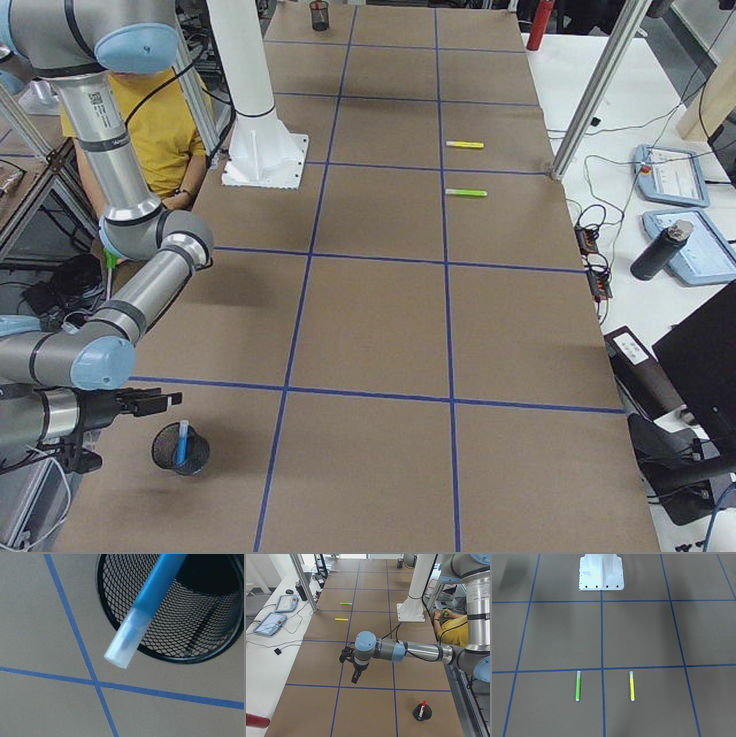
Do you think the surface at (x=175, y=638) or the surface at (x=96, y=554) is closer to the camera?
The surface at (x=175, y=638)

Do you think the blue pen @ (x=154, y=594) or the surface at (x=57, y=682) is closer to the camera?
The blue pen @ (x=154, y=594)

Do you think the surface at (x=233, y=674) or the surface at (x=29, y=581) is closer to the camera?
The surface at (x=233, y=674)

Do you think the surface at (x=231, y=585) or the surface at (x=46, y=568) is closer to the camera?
The surface at (x=231, y=585)

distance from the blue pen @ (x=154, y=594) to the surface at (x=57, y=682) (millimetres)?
314mm

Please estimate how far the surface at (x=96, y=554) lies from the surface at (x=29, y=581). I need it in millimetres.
117mm

